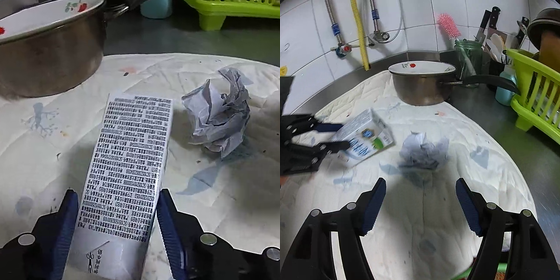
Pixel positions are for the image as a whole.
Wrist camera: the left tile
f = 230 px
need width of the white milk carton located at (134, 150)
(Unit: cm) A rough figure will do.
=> roughly 4cm
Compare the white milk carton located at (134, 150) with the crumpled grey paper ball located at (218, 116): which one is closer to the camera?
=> the white milk carton
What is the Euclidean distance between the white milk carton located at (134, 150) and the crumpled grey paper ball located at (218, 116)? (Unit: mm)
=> roughly 101mm
